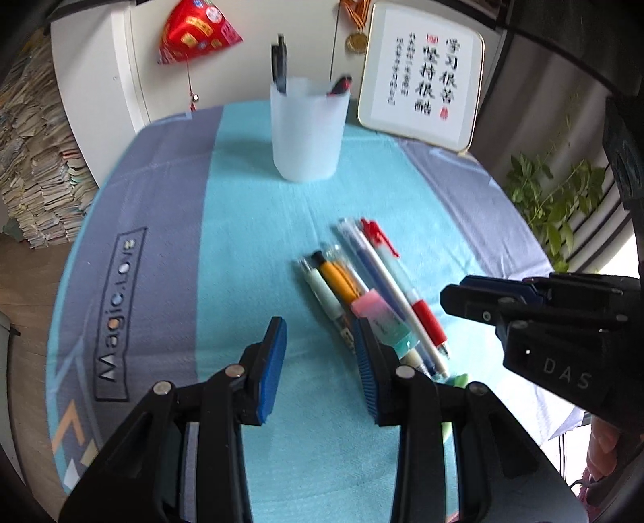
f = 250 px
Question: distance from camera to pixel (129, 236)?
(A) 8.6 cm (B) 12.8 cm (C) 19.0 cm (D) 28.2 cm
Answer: (C) 19.0 cm

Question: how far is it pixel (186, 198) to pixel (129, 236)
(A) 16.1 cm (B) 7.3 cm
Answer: (B) 7.3 cm

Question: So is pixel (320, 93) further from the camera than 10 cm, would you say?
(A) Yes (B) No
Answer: (A) Yes

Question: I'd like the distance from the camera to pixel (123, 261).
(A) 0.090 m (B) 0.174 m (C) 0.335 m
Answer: (B) 0.174 m

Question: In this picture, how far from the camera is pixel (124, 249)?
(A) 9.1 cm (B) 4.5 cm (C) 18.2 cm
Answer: (C) 18.2 cm

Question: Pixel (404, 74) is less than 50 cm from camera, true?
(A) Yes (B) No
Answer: (A) Yes

